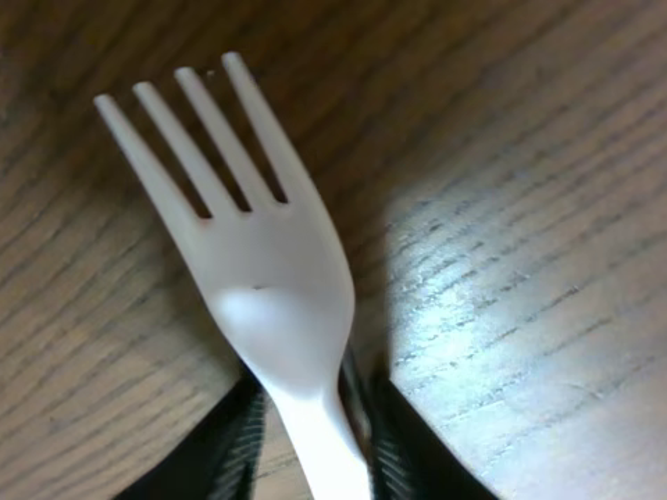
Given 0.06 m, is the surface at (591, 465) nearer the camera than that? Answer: no
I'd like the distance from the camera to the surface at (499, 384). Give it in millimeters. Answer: Looks like 93 mm.
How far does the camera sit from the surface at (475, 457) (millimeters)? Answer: Somewhere near 107 mm.
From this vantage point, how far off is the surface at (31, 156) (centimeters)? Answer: Roughly 6.5 cm from the viewpoint.
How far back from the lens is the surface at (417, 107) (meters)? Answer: Estimated at 0.063 m.
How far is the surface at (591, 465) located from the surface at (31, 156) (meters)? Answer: They're about 0.133 m apart.
